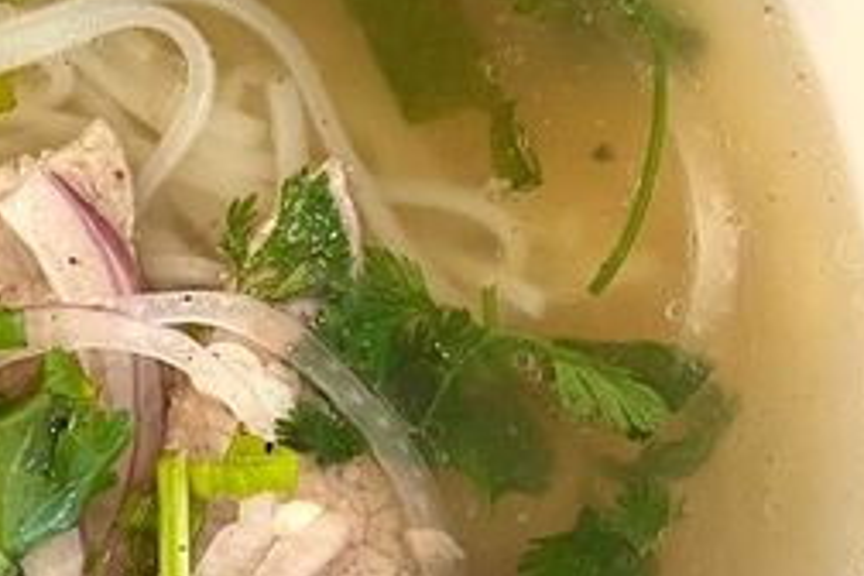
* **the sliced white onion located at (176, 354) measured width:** 4 mm
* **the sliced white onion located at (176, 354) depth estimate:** 328 mm
